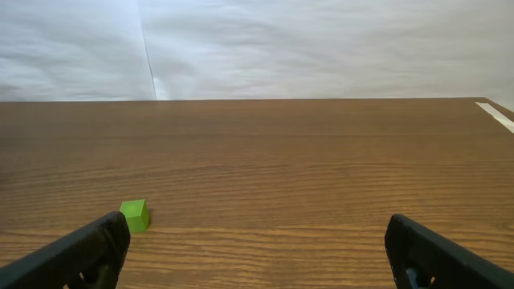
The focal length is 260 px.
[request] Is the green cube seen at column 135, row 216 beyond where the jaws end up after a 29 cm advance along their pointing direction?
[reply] Nope
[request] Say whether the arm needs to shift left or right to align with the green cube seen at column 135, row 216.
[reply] left
